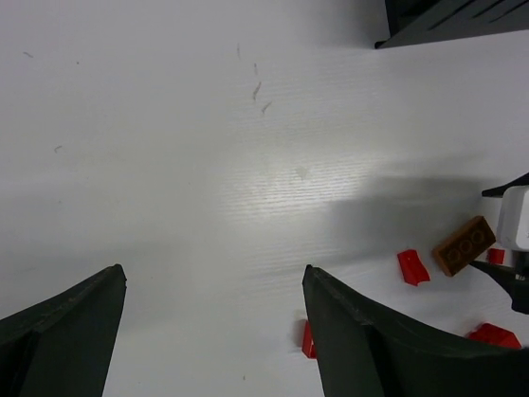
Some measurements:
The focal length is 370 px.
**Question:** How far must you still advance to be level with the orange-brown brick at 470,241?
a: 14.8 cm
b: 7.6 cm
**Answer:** a

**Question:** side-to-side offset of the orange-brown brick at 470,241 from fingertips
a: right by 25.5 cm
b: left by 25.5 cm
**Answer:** a

